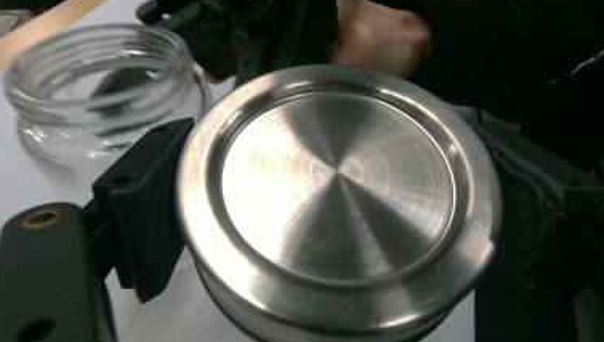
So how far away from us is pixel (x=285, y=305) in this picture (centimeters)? Approximately 6.5 cm.
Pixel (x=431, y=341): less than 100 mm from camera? Nope.
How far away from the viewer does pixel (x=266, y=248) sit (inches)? Approximately 2.9 in.
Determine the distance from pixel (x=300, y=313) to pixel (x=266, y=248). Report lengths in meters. My estimate is 0.015 m.
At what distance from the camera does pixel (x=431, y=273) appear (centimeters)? 6.9 cm.
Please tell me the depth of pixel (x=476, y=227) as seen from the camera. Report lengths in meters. The camera is 0.074 m from pixel (x=476, y=227).
